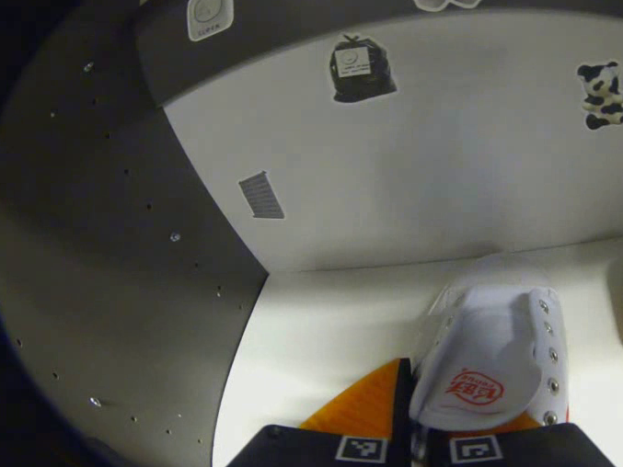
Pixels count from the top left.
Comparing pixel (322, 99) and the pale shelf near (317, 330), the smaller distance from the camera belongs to pixel (322, 99).
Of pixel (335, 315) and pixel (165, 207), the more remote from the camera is pixel (335, 315).
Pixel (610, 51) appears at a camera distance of six centimetres.
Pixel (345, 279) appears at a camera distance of twenty-six centimetres.
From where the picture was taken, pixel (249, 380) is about twenty-one centimetres away.
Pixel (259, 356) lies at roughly twenty-three centimetres from the camera.
